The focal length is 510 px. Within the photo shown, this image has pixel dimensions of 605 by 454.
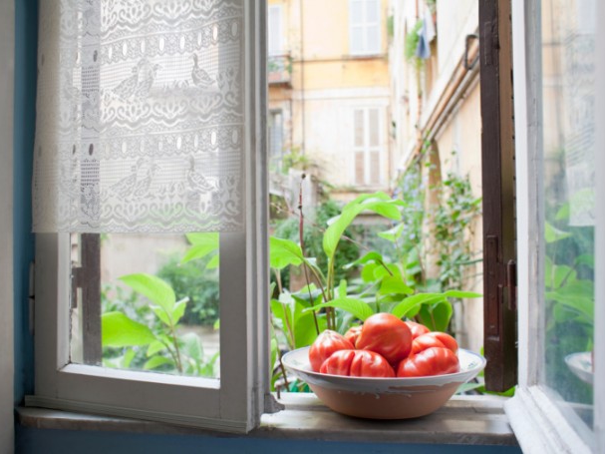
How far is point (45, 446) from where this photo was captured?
36.6 inches

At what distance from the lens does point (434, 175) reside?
167 inches

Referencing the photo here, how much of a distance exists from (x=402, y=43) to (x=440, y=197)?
3.37 metres

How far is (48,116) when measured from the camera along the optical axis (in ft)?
3.08

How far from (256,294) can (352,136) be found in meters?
8.14

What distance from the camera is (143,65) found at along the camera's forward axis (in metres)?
0.87

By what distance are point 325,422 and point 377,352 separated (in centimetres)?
15

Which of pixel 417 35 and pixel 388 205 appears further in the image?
pixel 417 35

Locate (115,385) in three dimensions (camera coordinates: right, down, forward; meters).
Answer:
(-0.34, 0.29, 0.92)

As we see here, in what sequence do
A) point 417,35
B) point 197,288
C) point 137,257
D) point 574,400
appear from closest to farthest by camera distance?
point 574,400, point 197,288, point 137,257, point 417,35

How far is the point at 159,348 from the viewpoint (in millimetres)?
1348

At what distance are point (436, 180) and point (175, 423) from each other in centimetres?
412

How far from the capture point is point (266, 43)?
882 mm

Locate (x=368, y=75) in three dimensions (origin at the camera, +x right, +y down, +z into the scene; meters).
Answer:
(1.15, -2.65, 8.95)

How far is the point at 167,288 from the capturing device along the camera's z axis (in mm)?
1314

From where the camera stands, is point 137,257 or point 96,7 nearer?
point 96,7

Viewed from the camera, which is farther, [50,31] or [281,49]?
[281,49]

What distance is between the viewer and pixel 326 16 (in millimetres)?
8971

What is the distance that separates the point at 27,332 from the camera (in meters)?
0.99

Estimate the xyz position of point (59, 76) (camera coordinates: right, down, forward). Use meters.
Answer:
(-0.44, -0.27, 0.93)

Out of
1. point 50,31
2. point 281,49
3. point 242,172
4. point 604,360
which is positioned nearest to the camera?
point 604,360

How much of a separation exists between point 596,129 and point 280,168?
6.19 metres

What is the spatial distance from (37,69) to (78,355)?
0.57 meters
